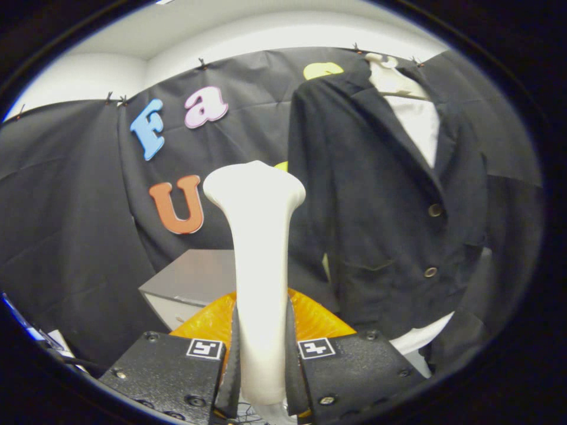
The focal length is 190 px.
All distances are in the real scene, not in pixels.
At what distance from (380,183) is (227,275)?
419 millimetres

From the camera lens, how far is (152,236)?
2.363 feet

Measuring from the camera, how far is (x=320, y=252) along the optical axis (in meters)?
0.336

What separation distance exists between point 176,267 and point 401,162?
627 mm

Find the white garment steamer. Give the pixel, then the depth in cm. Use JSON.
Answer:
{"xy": [258, 247], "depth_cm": 11.6}

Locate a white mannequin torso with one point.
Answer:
(416, 121)

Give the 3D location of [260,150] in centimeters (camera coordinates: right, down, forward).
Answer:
(-8.2, -26.2, 66.6)

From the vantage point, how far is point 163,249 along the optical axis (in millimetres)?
742

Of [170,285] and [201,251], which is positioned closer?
[170,285]

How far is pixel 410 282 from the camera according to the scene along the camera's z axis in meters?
0.246

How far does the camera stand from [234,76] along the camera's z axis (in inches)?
21.98

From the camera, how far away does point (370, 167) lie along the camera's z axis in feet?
0.787

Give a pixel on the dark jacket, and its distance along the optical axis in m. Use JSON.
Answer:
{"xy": [384, 224], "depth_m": 0.246}

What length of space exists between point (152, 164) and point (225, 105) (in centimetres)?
42.7

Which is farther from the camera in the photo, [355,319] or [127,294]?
[127,294]

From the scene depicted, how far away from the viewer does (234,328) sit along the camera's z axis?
81mm

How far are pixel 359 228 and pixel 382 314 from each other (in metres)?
0.190

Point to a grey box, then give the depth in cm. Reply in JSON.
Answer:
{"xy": [192, 280], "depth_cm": 42.0}

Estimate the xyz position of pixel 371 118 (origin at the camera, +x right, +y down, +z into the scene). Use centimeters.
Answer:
(13.8, -16.2, 23.1)

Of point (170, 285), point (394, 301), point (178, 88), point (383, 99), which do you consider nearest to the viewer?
point (383, 99)

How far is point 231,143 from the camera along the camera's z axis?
64.9cm
